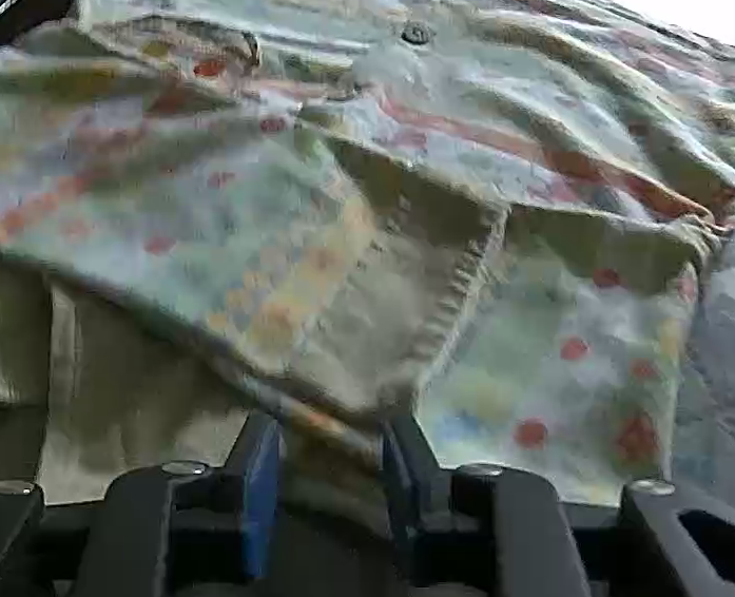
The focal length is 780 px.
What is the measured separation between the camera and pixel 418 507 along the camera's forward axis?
0.100 metres

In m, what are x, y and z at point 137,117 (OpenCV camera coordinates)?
(-0.085, -0.067, 0.277)

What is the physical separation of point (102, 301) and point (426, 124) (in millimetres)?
158

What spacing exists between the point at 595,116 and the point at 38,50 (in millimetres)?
243

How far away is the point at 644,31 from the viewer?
38.3cm

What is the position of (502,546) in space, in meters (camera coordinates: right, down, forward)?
(0.014, 0.026, 0.078)

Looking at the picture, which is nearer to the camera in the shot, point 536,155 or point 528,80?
point 536,155

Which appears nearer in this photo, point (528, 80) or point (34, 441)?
point (34, 441)

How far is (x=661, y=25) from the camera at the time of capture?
0.390m

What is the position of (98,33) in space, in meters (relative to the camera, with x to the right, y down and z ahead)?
(-0.115, -0.113, 0.308)

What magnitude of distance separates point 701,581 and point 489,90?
0.288 m

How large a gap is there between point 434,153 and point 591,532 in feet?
0.732

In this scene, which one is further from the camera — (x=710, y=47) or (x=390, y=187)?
(x=710, y=47)

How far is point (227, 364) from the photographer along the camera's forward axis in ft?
0.645

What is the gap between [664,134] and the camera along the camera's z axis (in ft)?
1.010

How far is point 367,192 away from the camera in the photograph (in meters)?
0.256

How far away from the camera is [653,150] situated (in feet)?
1.003

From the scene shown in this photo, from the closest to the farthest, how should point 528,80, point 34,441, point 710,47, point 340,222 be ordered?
point 34,441
point 340,222
point 528,80
point 710,47

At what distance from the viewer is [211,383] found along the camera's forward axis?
198mm

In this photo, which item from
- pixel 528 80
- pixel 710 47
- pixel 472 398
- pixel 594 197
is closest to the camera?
pixel 472 398

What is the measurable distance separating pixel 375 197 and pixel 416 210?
0.014 meters

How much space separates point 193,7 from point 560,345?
0.832 feet

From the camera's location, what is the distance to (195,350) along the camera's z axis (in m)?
0.199
